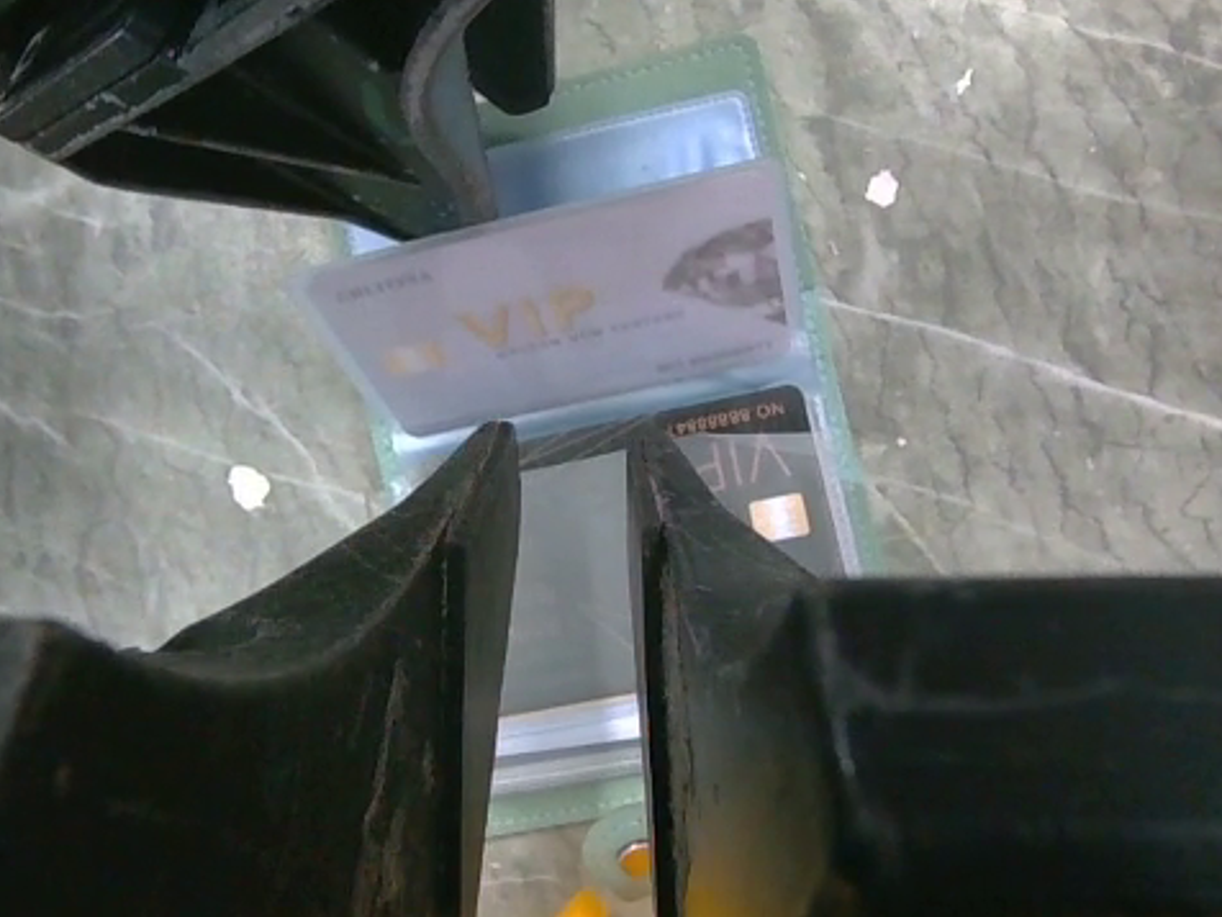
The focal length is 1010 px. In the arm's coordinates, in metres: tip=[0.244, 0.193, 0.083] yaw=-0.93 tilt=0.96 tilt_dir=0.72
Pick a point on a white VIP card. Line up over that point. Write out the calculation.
White VIP card: pixel (655, 286)
Spot straight below the gripper: (635, 426)
Offset right in the picture ~ 0.007 m
Offset up in the picture ~ 0.027 m
Picture right, in the arm's axes = (cos(yaw), sin(yaw)) = (cos(-0.93), sin(-0.93)) = (0.598, -0.802)
Picture up, in the arm's axes = (-sin(yaw), cos(yaw)) = (0.802, 0.598)
Move = offset right * picture right + offset up * picture up = 0.007 * (0.598, -0.802) + 0.027 * (0.802, 0.598) = (0.026, 0.011) m
Target = tip + move = (0.244, 0.193) + (0.026, 0.011) = (0.270, 0.204) m
Length of the move = sqrt(0.026**2 + 0.011**2) = 0.028 m
Lined up to begin with (within 0.02 m)? 0.028 >= 0.02, so no
